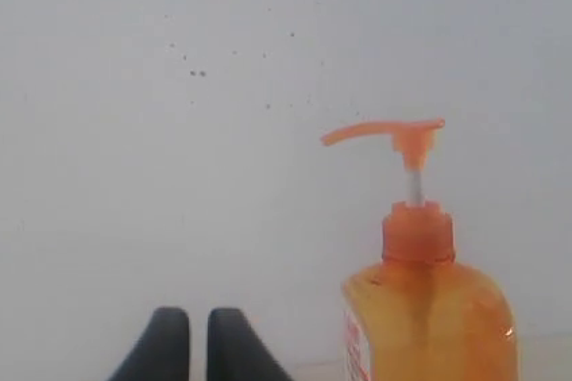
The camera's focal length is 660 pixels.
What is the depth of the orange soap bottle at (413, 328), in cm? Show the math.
True span ≈ 8.7 cm
Endpoints: (346, 334), (514, 320)
Apparent span = √((514 − 346)² + (334 − 320)²) = 169 px
Distance = focal length × true span ÷ apparent span = 660 × 8.7 ÷ 169 = 34.0 cm
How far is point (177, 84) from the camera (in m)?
0.606
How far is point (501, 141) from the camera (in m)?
0.648
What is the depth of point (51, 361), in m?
0.646
